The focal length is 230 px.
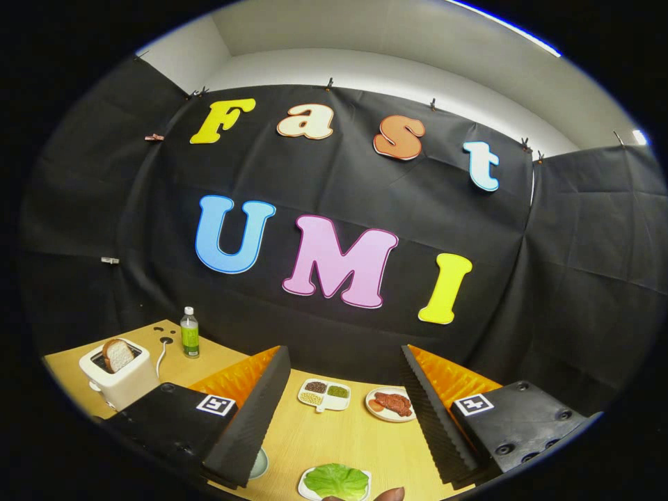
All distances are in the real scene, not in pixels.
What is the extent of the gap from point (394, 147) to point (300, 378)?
40.04 inches

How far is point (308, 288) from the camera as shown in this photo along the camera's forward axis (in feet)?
2.505

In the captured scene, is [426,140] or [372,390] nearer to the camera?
[372,390]

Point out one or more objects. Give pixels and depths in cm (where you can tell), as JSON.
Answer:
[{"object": "green bottle", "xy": [189, 333], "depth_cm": 58.1}, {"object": "toaster", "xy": [118, 376]}, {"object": "leafy greens", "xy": [337, 479]}, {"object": "wooden table", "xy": [330, 438]}, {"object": "white plate", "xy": [307, 491]}]

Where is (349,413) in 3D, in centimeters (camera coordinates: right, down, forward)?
(3.4, 52.9, 48.7)

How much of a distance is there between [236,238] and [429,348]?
0.869 meters

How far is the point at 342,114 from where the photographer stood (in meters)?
0.785

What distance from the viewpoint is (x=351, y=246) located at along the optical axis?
2.513 ft

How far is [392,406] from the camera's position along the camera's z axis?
507mm

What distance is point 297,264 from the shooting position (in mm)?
766

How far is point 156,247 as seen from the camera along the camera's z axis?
788 mm

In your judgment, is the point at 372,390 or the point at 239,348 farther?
the point at 239,348

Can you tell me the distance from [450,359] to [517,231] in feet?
2.273

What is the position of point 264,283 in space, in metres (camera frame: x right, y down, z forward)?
(-0.245, 0.131, 0.770)

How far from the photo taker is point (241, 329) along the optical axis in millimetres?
767

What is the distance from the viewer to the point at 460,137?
77.2 centimetres

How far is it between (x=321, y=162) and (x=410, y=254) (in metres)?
0.497
